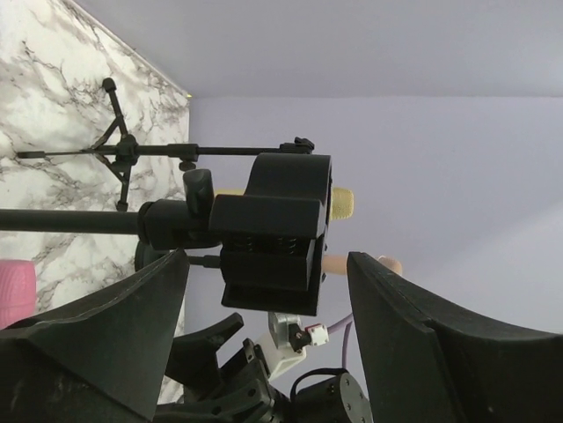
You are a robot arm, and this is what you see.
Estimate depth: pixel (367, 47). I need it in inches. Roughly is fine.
22 inches from the camera.
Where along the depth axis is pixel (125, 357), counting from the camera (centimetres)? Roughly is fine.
About 9 centimetres.
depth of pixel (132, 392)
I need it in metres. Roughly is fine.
Pixel (132, 392) sits about 0.09 metres away.
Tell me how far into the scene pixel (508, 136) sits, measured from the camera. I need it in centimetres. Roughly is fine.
The depth is 79 centimetres.
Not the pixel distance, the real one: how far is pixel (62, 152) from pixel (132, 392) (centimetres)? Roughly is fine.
It's about 41 centimetres.
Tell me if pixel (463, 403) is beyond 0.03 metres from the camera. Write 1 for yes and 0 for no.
1
